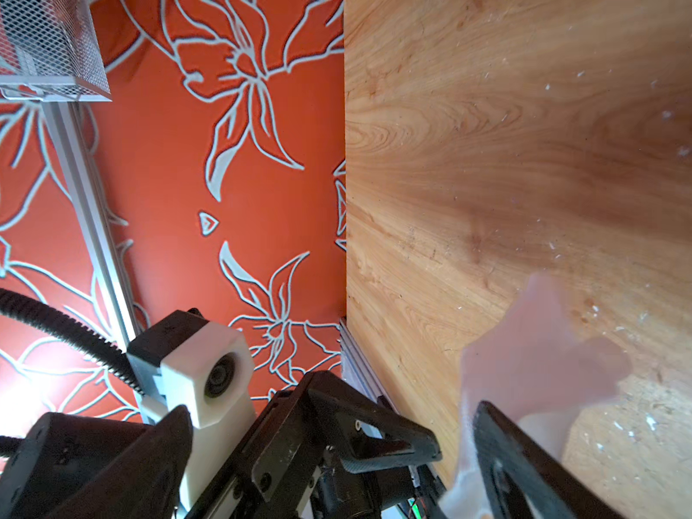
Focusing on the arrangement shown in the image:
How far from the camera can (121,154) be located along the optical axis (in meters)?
0.451

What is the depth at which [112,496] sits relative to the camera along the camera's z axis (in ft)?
0.204

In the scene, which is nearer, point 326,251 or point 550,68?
point 550,68

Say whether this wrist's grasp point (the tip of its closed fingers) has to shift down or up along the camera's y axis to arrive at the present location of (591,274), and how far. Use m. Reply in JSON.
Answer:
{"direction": "up", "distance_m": 0.040}

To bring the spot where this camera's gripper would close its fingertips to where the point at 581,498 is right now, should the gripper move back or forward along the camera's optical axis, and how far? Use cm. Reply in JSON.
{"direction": "back", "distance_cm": 3.3}

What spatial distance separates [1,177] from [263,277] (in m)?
0.416

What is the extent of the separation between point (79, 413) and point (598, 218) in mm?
821

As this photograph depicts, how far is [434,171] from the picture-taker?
0.302 meters

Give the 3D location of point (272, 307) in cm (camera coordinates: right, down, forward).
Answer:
(-16.4, 9.8, 63.7)

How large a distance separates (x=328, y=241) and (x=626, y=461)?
0.521 m

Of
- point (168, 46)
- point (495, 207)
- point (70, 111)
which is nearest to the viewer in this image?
point (495, 207)

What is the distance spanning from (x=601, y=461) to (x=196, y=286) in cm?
59.0

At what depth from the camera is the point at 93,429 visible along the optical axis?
0.504 feet

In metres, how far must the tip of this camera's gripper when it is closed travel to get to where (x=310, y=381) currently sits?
0.103

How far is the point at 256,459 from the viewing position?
0.144 m

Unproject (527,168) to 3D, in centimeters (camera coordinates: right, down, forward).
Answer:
(12.6, -6.0, 20.7)

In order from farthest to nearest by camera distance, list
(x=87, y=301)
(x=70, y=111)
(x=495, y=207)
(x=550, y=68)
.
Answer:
(x=87, y=301)
(x=70, y=111)
(x=495, y=207)
(x=550, y=68)

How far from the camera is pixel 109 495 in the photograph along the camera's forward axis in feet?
0.202

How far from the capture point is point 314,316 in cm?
68.4

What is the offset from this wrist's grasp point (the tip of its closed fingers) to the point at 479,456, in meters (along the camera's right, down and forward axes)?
(0.047, 0.012, 0.003)

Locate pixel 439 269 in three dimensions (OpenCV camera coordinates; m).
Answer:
(0.099, 0.010, 0.315)

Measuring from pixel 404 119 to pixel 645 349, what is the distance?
280 mm

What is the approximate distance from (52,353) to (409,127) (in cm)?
68.9

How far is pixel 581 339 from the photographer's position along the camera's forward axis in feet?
0.625

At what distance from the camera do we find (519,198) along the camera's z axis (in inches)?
8.53

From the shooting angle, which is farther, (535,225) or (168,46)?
(168,46)

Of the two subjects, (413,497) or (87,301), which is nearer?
(413,497)
